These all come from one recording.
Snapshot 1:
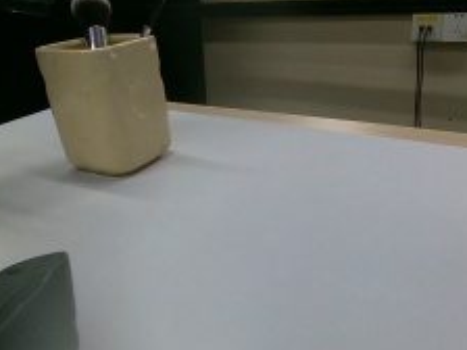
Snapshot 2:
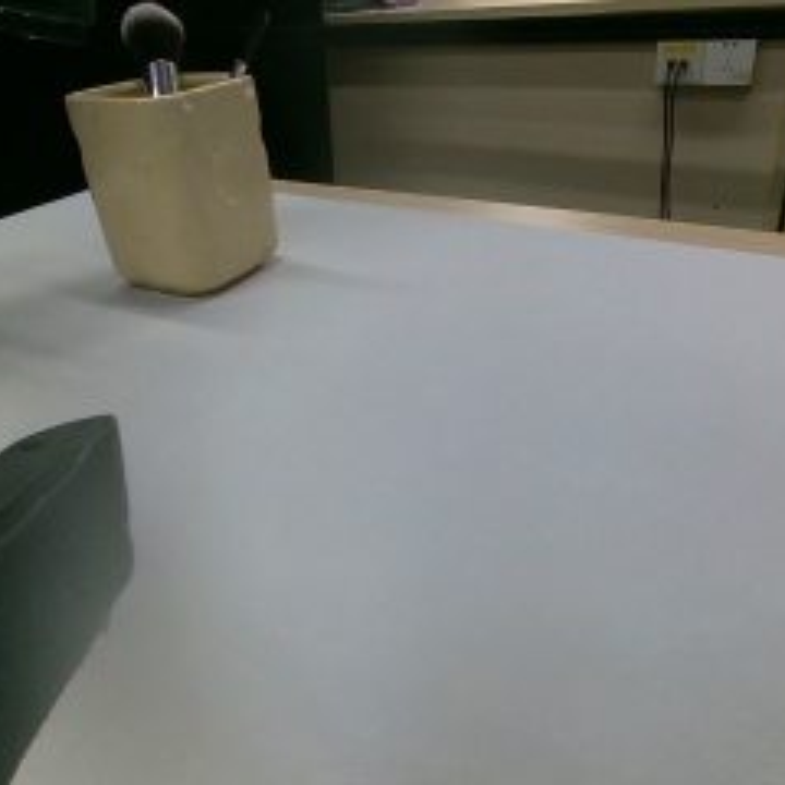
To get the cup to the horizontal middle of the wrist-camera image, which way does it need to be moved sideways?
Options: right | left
right
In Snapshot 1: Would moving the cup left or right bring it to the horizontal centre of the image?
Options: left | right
right
